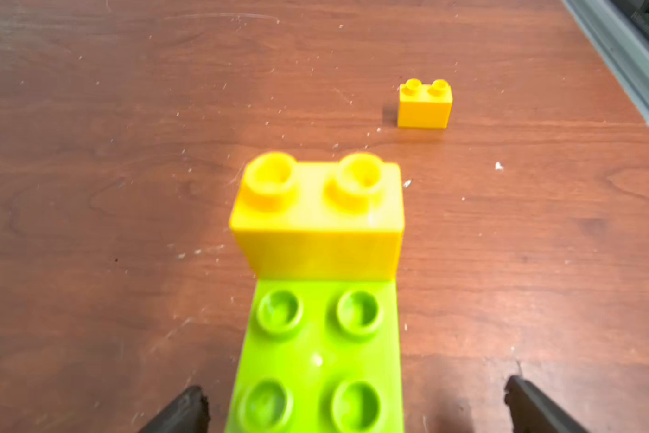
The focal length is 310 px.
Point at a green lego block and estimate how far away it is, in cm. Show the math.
Location: (314, 424)
Endpoints: (235, 382), (401, 382)
Size in pixels = 401 − 235 = 166 px
Real size ≈ 3.8 cm
Depth = focal length × real size ÷ size in pixels = 310 × 3.8 ÷ 166 = 7.1 cm
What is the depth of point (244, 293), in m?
0.138
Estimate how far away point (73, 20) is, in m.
0.285
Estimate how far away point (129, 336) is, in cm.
12.9
